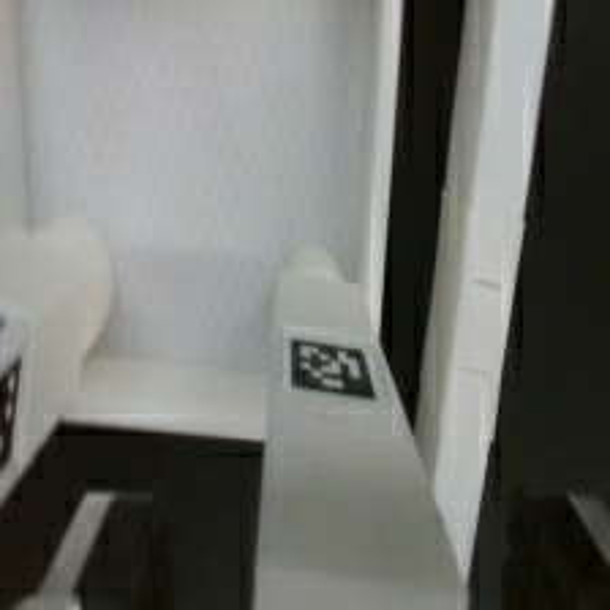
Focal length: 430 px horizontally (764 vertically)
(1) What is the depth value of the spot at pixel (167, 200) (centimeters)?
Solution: 18.3 cm
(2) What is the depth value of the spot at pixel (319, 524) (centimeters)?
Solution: 6.9 cm
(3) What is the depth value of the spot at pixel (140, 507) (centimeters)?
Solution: 8.0 cm
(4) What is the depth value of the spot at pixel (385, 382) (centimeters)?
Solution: 10.6 cm
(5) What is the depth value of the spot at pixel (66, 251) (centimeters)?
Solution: 16.5 cm
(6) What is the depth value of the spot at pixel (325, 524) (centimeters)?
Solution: 7.0 cm
